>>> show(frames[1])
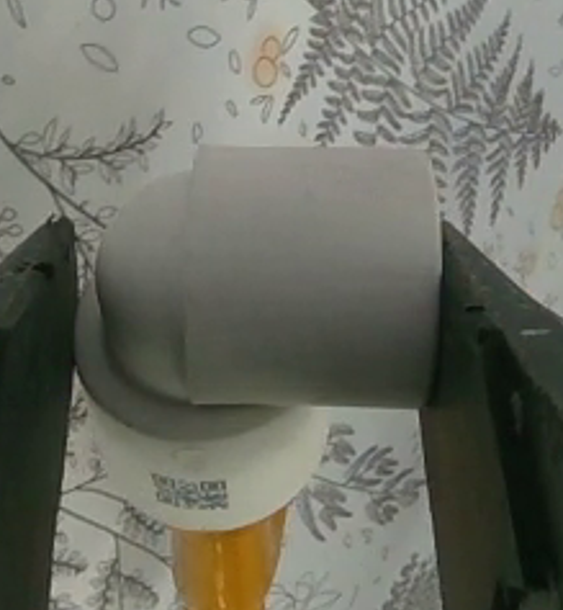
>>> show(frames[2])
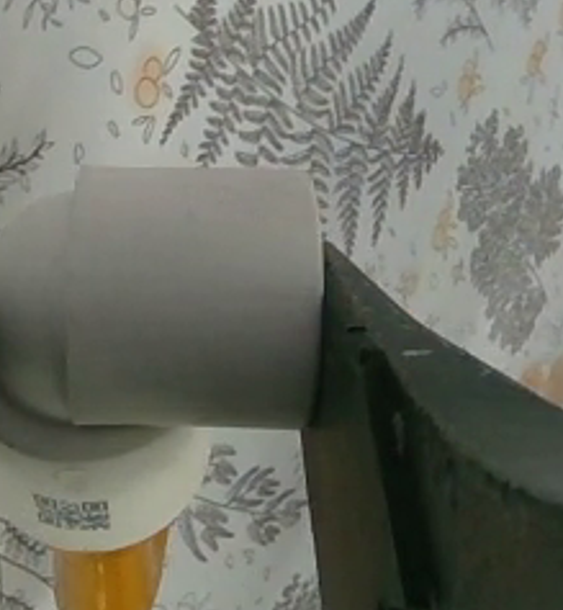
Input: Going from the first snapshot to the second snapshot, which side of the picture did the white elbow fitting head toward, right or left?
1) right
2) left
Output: 2) left
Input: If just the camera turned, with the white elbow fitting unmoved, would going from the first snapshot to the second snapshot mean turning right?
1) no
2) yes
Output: 2) yes
